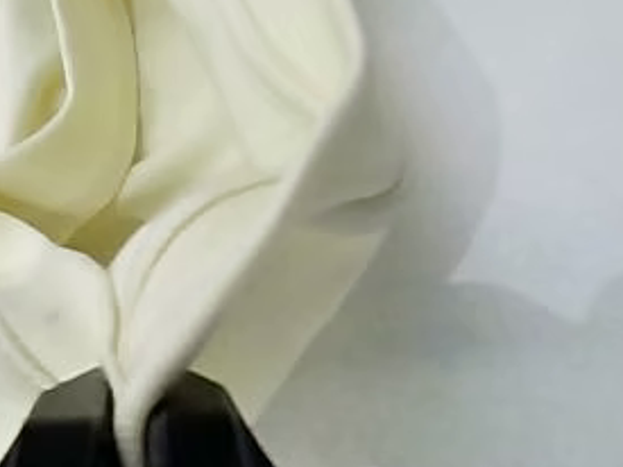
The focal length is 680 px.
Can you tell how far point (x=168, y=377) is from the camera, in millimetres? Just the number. 80
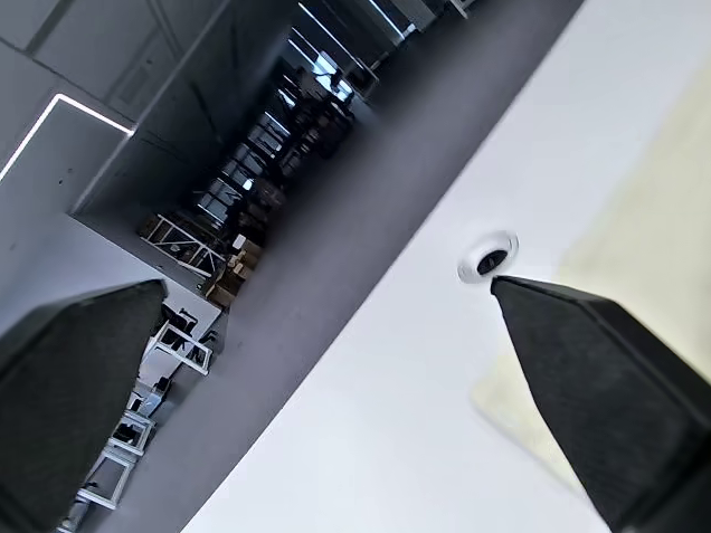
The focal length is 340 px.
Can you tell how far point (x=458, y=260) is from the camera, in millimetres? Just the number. 389
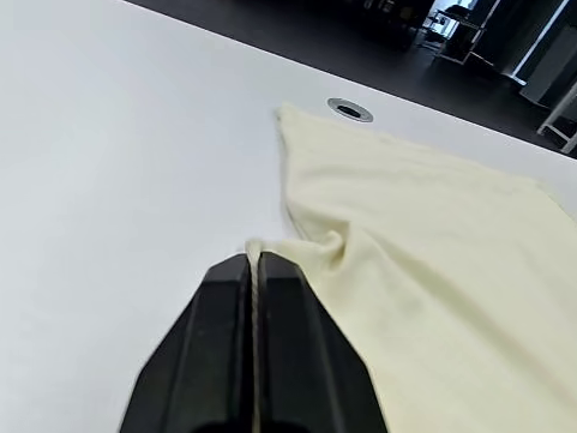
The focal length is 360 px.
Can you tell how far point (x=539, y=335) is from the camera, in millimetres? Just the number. 233
